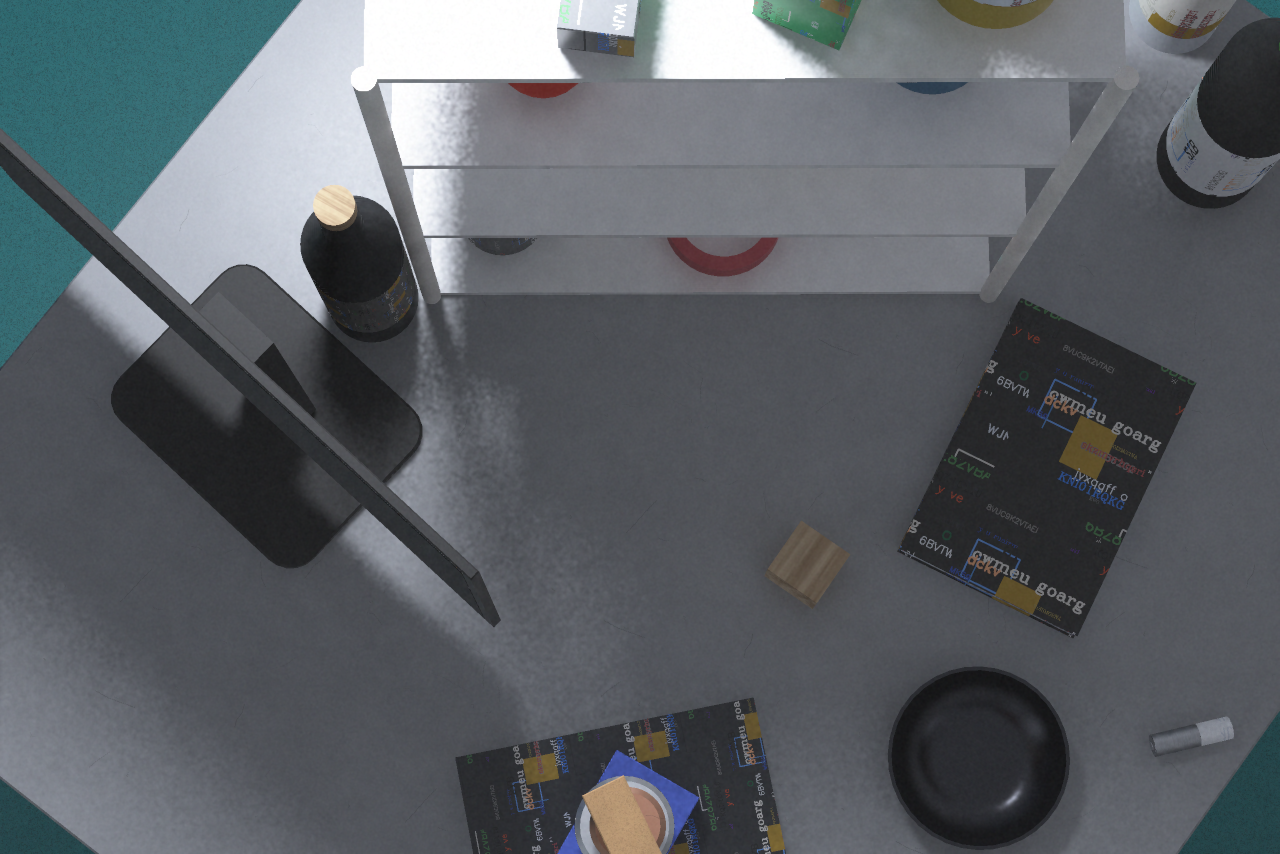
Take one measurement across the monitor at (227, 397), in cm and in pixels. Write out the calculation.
Physical span ≈ 16.9 cm
Edge pixels: (167, 464), (307, 312)
Span in the image = sqrt((307 - 167)^2 + (464 - 312)^2) = 207 px
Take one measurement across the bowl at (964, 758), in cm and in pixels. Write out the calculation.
Physical span ≈ 14.4 cm
Edge pixels: (888, 758), (1069, 758)
Span in the image = 1069 - 888 = 181 px
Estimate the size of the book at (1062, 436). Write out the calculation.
Physical span ≈ 23.4 cm
Edge pixels: (986, 595), (1109, 341)
Span in the image = sqrt((1109 - 986)^2 + (595 - 341)^2) = 282 px
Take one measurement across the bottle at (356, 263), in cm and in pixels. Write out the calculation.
Physical span ≈ 7.2 cm
Edge pixels: (314, 283), (401, 242)
Span in the image = sqrt((401 - 314)^2 + (283 - 242)^2) = 96 px
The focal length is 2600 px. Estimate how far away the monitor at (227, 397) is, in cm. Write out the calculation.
Depth = focal length * physical span / span in the image = 2600 * 16.9 / 207 = 212.3 cm
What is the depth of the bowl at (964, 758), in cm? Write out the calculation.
Depth = focal length * physical span / span in the image = 2600 * 14.4 / 181 = 206.9 cm
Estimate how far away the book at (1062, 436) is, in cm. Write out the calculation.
Depth = focal length * physical span / span in the image = 2600 * 23.4 / 282 = 215.7 cm
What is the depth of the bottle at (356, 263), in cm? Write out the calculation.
Depth = focal length * physical span / span in the image = 2600 * 7.2 / 96 = 195.0 cm
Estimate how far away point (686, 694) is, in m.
2.10
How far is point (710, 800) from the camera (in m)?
2.07
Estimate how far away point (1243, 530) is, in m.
2.13
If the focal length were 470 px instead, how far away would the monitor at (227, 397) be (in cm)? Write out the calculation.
Depth = focal length * physical span / span in the image = 470 * 16.9 / 207 = 38.4 cm
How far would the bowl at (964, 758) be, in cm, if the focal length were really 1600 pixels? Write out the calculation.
Depth = focal length * physical span / span in the image = 1600 * 14.4 / 181 = 127.3 cm
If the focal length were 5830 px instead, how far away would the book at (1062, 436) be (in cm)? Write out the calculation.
Depth = focal length * physical span / span in the image = 5830 * 23.4 / 282 = 483.8 cm
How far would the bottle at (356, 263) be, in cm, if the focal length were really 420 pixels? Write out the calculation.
Depth = focal length * physical span / span in the image = 420 * 7.2 / 96 = 31.5 cm
